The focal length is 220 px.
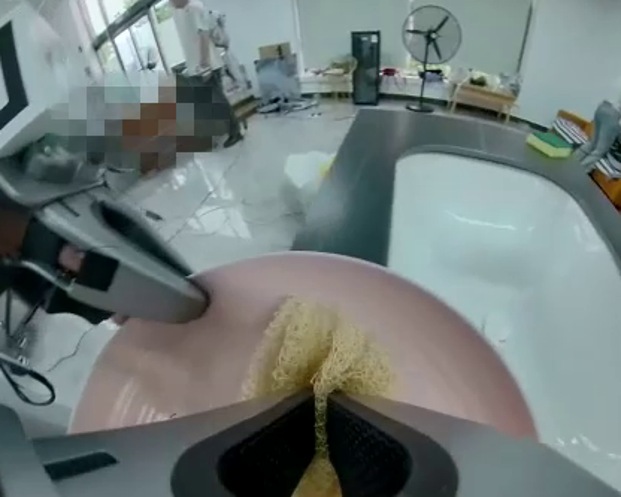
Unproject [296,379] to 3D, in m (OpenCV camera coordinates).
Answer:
(-0.008, 0.065, 0.102)

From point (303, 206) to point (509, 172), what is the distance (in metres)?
0.885

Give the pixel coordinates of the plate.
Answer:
(176, 363)

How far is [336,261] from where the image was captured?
121mm

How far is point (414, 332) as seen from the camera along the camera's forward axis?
0.354ft

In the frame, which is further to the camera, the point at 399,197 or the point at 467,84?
the point at 467,84

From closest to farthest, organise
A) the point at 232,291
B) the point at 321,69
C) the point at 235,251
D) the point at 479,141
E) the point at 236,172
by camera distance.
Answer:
the point at 232,291, the point at 479,141, the point at 235,251, the point at 236,172, the point at 321,69

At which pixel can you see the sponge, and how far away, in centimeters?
(317, 341), 11.0 centimeters

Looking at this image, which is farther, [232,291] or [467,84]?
[467,84]

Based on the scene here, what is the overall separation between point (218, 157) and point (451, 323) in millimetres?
2664

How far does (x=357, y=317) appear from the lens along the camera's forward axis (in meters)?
0.116

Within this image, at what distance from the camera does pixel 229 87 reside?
10.408 ft

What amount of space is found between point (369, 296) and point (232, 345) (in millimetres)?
97

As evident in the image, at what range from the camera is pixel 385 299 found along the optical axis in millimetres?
113

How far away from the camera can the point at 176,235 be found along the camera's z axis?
60.04 inches

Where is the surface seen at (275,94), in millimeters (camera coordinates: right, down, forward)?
(-553, -2340, 3182)

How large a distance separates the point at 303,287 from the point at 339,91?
3858 millimetres

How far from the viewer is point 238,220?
1524 mm

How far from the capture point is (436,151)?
299 millimetres
